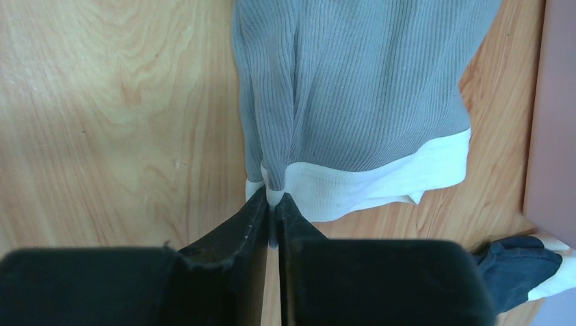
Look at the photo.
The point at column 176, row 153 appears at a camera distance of 12.7 cm.
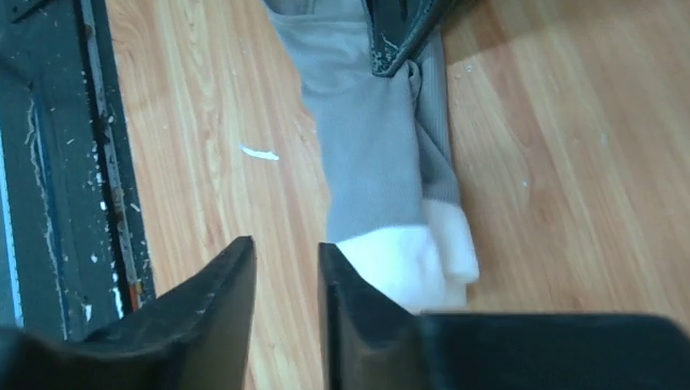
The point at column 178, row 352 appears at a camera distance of 6.4 cm.
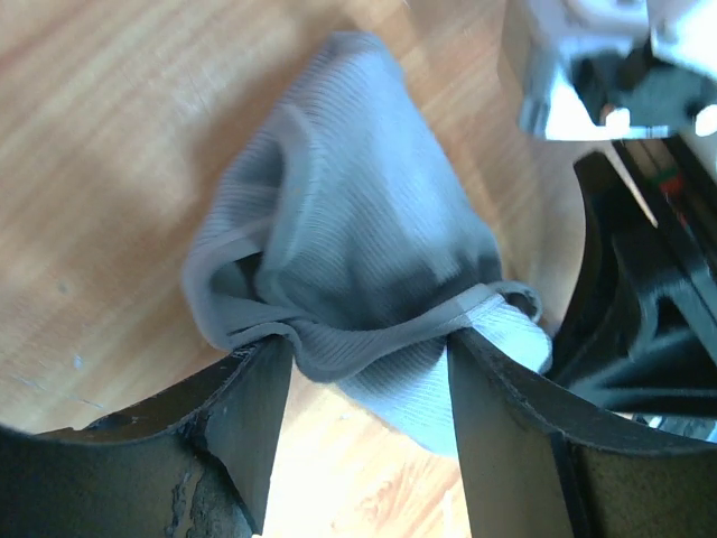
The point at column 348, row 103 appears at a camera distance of 12.8 cm.
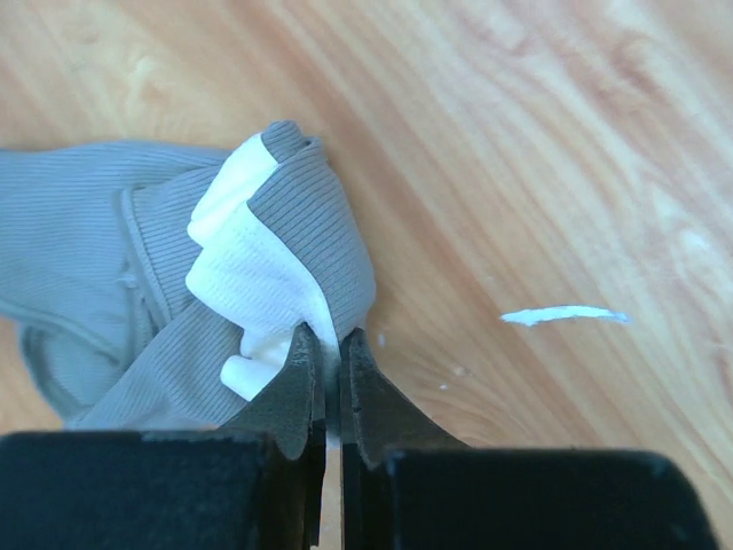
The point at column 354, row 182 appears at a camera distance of 15.7 cm.
